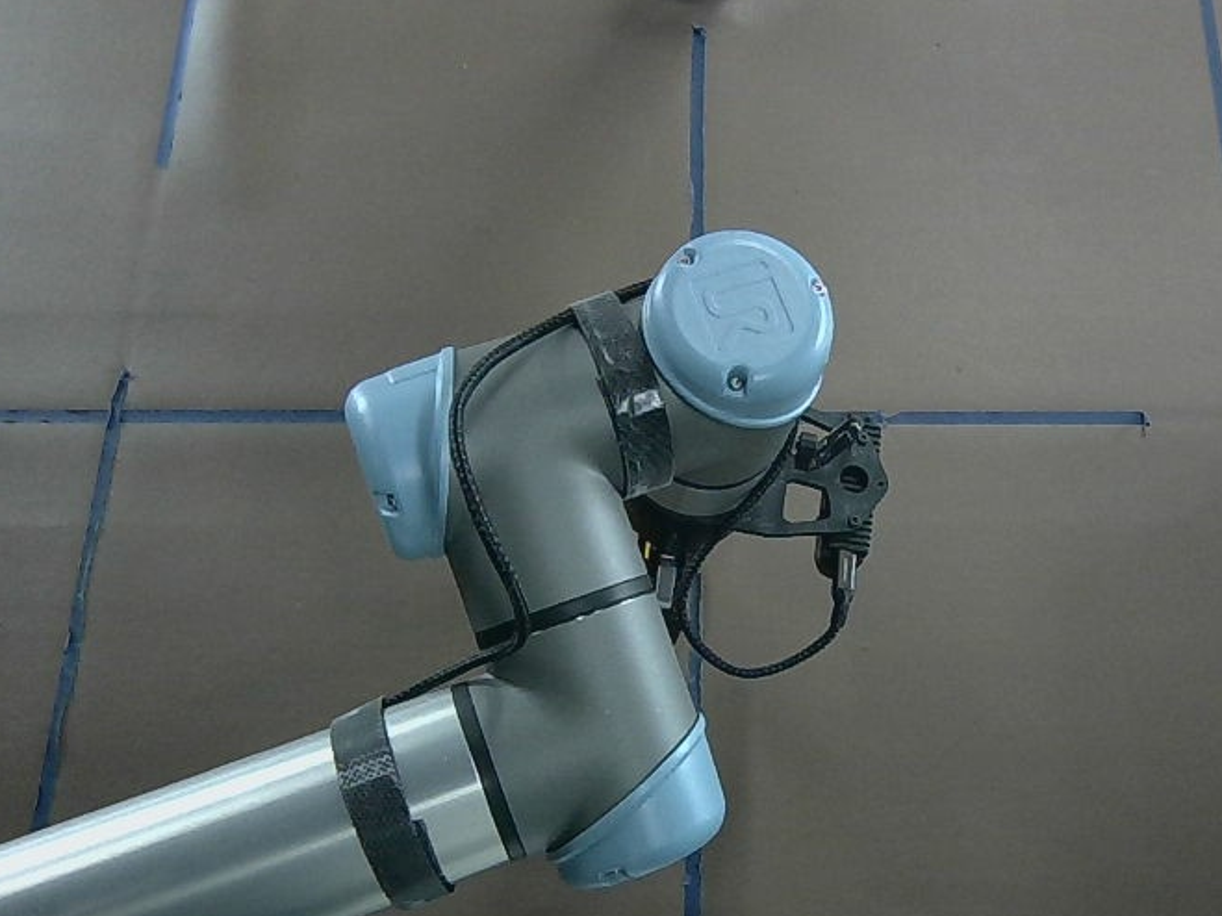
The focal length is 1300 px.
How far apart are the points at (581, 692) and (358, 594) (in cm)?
40.4
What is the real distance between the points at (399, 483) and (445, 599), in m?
0.38
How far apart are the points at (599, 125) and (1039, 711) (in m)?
0.55
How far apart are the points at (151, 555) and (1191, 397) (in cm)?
71.6
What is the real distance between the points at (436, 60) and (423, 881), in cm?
74.0
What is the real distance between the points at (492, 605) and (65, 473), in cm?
53.0
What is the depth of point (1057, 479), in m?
0.89
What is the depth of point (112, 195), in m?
0.96
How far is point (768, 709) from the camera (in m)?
0.83
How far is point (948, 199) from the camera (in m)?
0.97
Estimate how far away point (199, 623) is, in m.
0.84
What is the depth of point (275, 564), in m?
0.86
